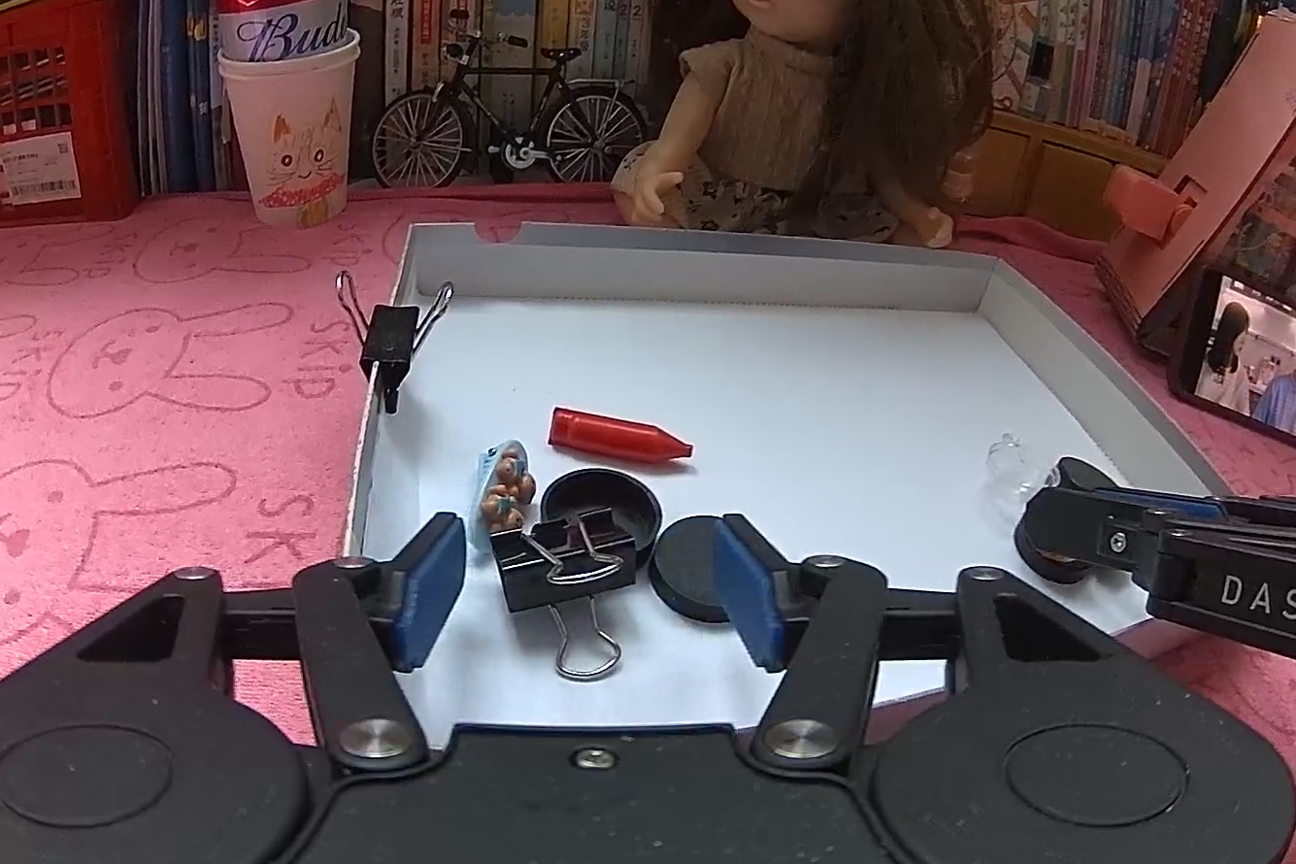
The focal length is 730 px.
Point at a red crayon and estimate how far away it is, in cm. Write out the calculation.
Position in the image: (584, 431)
Endpoints: (550, 425), (692, 453)
Apparent size = sqrt((692 - 550)^2 + (453 - 425)^2) = 145 px
Physical size: about 4.7 cm
Distance from the camera = focal length * physical size / apparent size = 730 * 4.7 / 145 = 23.7 cm
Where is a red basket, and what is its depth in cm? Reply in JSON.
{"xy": [28, 89], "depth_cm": 31.9}
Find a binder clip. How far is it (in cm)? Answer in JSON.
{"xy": [390, 340], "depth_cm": 22.0}
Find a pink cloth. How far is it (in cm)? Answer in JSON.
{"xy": [93, 410], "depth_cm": 22.5}
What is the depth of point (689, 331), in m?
0.310
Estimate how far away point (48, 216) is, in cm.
36.0
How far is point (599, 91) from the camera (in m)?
0.433
